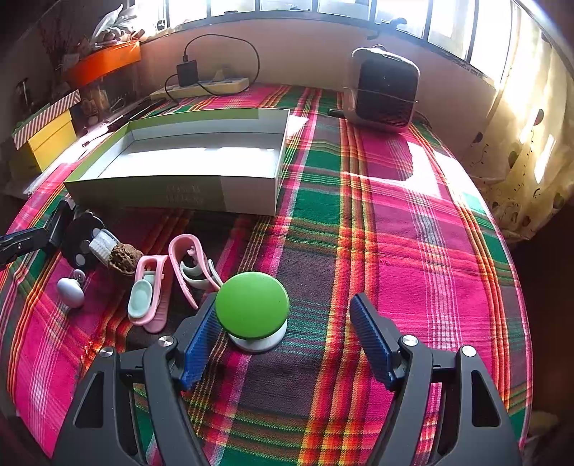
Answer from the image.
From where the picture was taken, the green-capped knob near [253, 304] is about four inches away.
